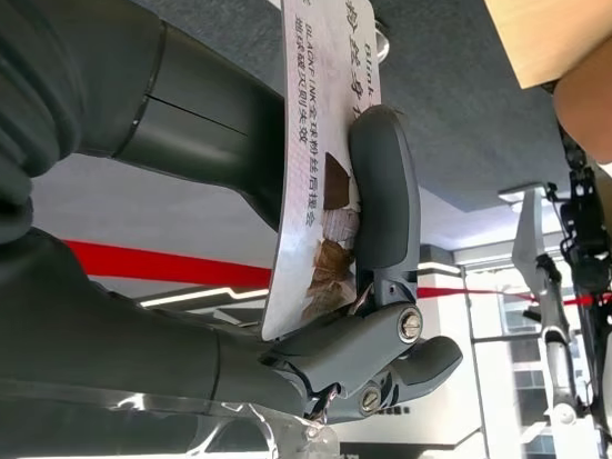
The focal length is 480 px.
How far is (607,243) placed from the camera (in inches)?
68.54

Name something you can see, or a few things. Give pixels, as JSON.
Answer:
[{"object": "card", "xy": [320, 130]}]

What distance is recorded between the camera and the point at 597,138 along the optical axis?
0.413 metres

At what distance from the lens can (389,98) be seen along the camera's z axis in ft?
7.366

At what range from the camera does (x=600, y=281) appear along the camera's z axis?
1.738 meters
